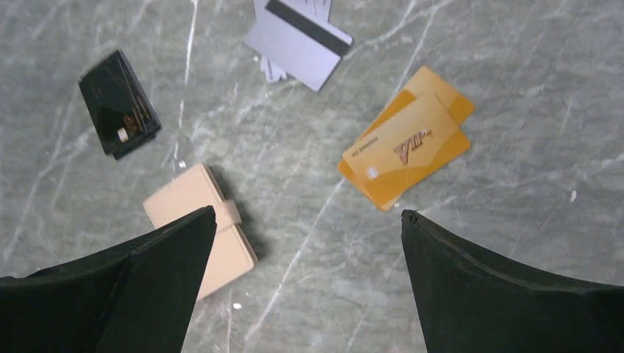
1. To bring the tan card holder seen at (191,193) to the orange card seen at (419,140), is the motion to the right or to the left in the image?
Right.
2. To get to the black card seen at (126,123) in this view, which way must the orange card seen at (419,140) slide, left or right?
Left.
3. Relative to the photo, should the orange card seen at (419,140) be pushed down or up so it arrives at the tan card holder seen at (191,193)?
Down.
